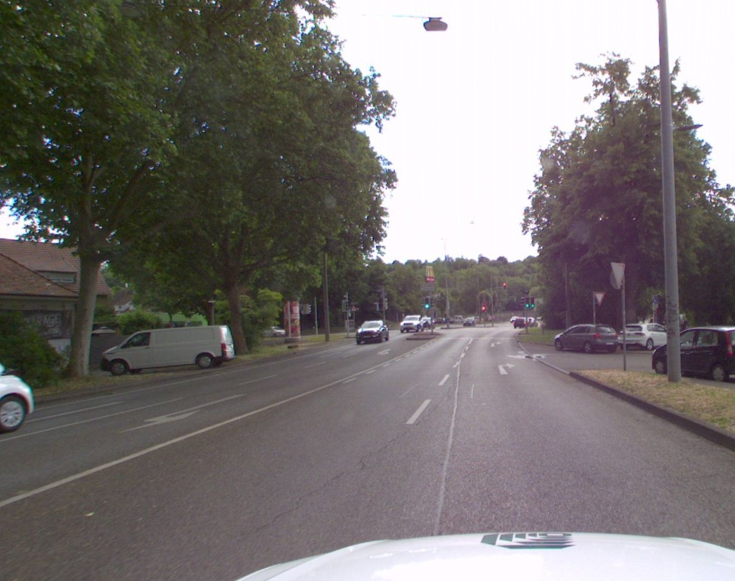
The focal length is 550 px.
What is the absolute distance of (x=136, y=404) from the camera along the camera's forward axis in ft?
48.3

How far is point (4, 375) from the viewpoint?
1114cm

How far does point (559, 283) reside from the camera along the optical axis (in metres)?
46.4

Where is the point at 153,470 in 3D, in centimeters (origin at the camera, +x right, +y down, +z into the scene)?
(-225, 200, 695)

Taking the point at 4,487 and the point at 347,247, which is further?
the point at 347,247

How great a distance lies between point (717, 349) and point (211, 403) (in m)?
12.3

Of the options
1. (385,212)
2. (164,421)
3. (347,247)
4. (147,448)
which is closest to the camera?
(147,448)

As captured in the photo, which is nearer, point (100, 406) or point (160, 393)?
point (100, 406)

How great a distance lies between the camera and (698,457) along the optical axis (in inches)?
222

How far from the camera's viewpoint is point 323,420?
9.85m

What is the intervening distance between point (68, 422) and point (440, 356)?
16.6 m

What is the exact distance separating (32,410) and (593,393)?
1063 cm

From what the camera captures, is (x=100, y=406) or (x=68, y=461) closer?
(x=68, y=461)

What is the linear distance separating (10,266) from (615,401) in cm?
3568

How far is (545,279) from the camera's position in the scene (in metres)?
53.7

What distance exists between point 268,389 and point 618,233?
2501 centimetres

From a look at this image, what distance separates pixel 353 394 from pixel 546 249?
1109 inches

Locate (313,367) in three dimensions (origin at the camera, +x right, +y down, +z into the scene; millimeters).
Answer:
(-1872, 3058, 23293)

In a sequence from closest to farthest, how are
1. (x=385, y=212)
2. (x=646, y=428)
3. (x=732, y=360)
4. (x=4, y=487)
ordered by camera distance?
(x=4, y=487) → (x=646, y=428) → (x=732, y=360) → (x=385, y=212)

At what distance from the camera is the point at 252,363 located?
29681mm

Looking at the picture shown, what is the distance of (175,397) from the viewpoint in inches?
624

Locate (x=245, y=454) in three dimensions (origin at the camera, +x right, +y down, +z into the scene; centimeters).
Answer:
(-140, 201, 740)

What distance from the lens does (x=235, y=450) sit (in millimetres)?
7706
